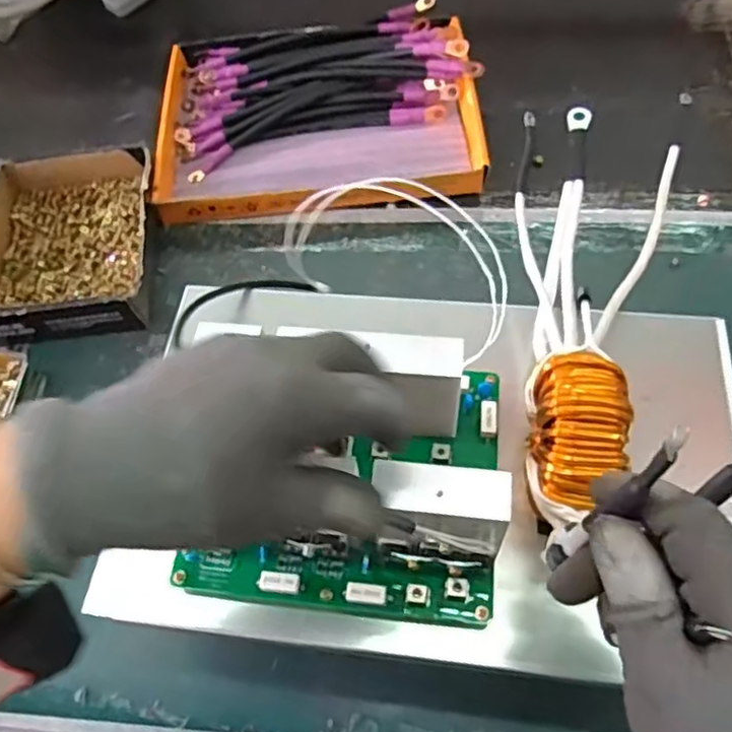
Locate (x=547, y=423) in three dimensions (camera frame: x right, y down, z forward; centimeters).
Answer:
(9.6, 3.0, 35.4)

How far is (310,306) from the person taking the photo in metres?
0.520

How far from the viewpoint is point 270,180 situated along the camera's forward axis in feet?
2.383

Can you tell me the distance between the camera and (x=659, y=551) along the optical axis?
257mm

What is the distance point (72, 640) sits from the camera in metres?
0.276

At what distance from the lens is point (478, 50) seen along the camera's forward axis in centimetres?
78.4

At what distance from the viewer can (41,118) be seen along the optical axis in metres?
0.806

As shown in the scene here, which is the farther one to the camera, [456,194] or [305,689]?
[456,194]

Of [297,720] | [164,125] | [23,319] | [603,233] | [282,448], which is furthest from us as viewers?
[164,125]

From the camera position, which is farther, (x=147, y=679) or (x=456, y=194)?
(x=456, y=194)

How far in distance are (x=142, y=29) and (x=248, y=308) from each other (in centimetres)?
59.0

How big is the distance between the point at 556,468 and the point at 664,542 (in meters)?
0.095

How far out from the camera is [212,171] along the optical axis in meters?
0.742

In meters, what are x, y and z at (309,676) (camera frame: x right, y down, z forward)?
(-0.042, 0.229, 0.497)

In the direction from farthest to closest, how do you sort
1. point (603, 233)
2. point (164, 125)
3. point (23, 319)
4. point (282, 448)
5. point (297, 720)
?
point (164, 125) > point (603, 233) > point (23, 319) > point (297, 720) > point (282, 448)

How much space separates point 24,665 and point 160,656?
26.3cm

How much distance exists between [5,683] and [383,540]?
19.2cm

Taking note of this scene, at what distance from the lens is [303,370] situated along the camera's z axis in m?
0.253

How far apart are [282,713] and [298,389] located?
34.0 centimetres

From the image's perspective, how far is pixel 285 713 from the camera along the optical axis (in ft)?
1.588

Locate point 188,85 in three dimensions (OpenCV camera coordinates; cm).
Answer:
(-21.1, -33.2, 78.9)

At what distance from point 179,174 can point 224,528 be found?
0.593 meters

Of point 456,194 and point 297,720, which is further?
point 456,194
